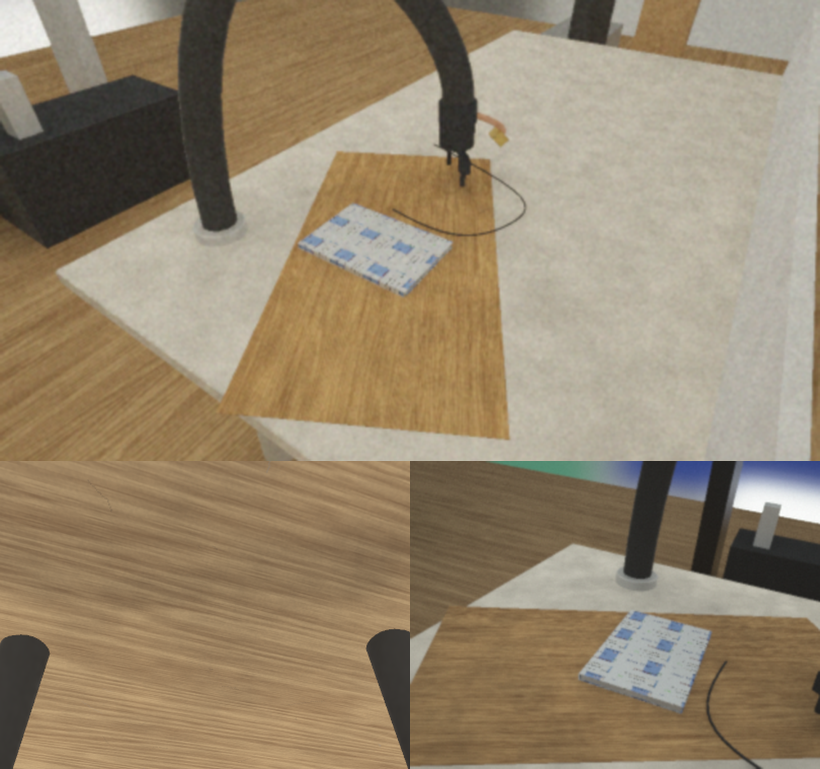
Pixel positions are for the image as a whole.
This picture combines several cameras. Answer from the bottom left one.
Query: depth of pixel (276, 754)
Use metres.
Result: Approximately 0.175 m
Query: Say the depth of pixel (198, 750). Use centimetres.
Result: Approximately 17.2 cm
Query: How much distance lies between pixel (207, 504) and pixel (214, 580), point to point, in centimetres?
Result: Approximately 2.2 cm
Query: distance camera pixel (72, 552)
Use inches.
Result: Approximately 3.9 in
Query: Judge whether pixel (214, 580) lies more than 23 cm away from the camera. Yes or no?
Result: No
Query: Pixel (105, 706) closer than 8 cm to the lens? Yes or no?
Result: No
